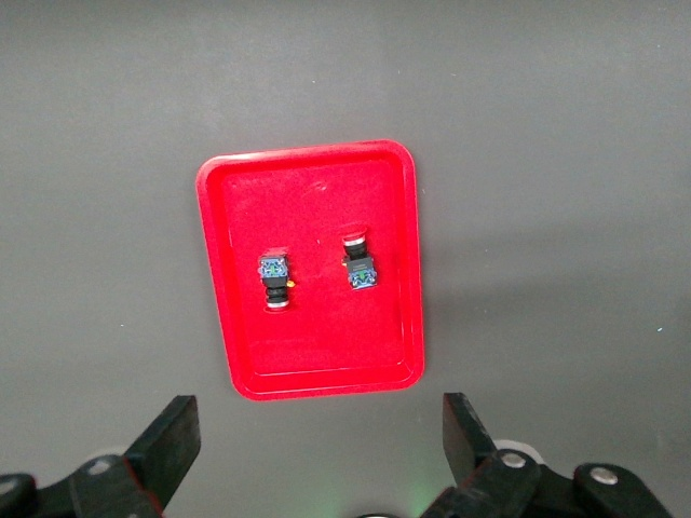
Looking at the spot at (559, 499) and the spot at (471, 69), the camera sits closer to the spot at (559, 499).
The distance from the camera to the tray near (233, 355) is 22.5 in.
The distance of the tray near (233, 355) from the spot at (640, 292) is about 22.3 in.
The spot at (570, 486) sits 4.0 in from the camera.
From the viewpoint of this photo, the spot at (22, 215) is 21.2 in away.
